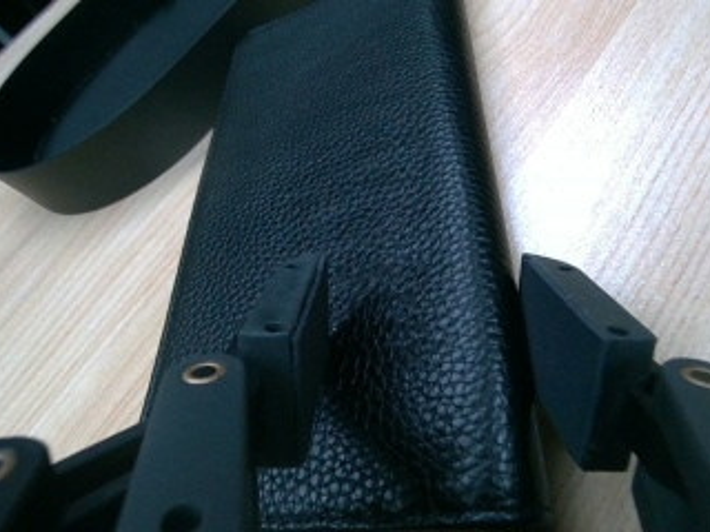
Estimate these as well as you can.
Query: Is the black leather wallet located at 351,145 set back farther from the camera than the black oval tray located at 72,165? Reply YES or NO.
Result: NO
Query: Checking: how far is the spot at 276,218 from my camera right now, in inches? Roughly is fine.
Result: around 5 in
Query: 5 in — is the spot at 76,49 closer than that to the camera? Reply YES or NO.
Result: NO
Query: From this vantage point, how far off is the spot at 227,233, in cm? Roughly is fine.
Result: around 14 cm
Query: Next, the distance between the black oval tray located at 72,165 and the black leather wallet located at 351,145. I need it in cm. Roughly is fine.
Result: around 13 cm
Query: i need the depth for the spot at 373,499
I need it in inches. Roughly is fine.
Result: around 3 in
